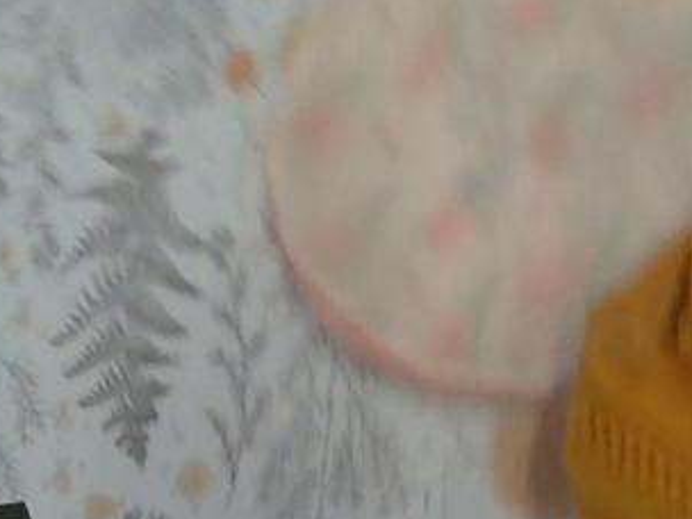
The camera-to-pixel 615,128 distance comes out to 340 mm.
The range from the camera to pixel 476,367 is 358 mm.
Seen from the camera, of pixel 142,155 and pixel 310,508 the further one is pixel 142,155.
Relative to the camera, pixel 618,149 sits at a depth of 338 mm.
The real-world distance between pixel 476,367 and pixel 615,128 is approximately 99 mm.
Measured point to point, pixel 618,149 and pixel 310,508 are 182 mm apart.
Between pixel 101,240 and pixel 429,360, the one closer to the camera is pixel 429,360.
